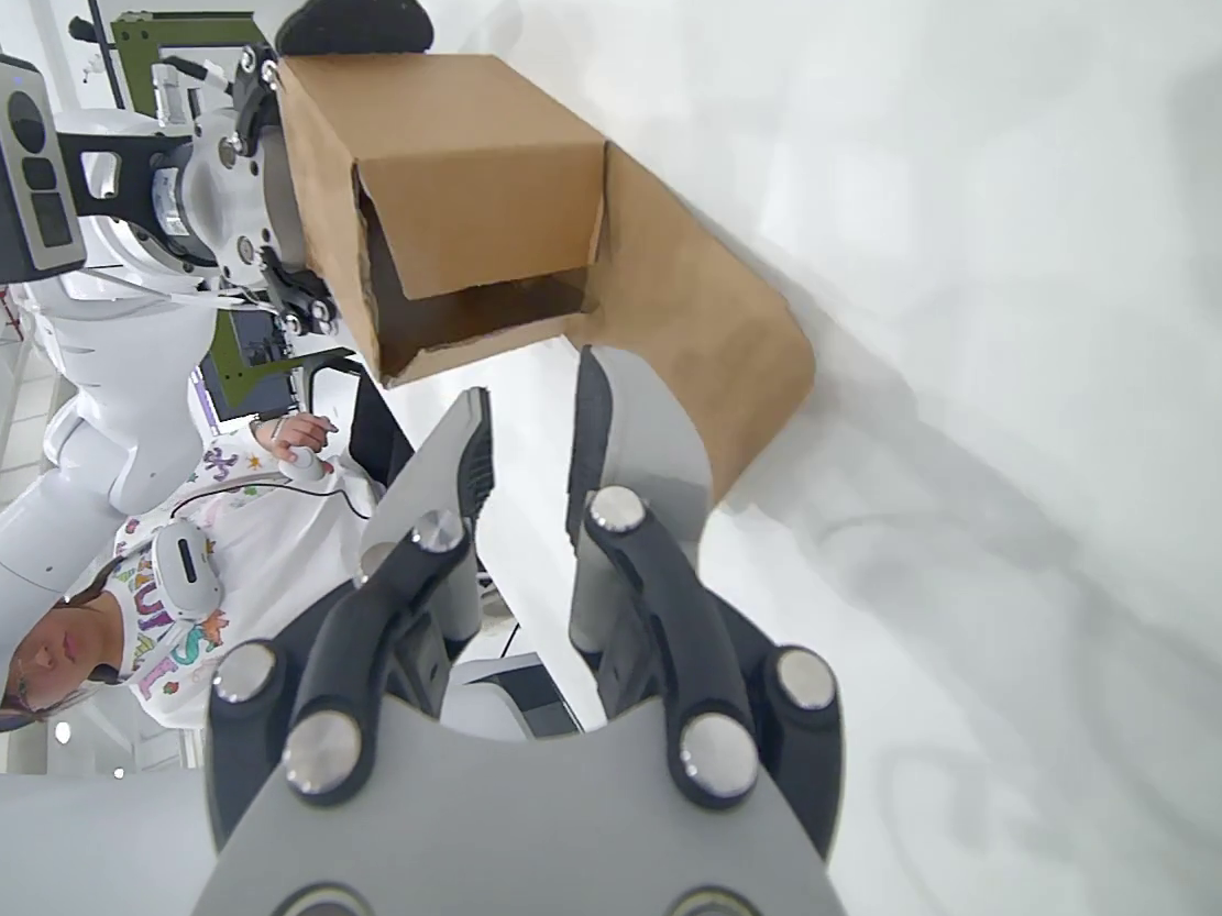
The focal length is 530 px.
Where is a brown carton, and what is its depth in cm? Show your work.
Location: (472, 219)
Opposite edges: (280, 97), (753, 457)
Apparent size = √((753 − 280)² + (457 − 97)²) = 594 px
Physical size ≈ 18.7 cm
Distance from the camera = focal length × physical size / apparent size = 530 × 18.7 / 594 = 16.7 cm
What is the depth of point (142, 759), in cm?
397.3
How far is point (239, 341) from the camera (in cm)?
101.5
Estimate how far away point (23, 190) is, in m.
0.160
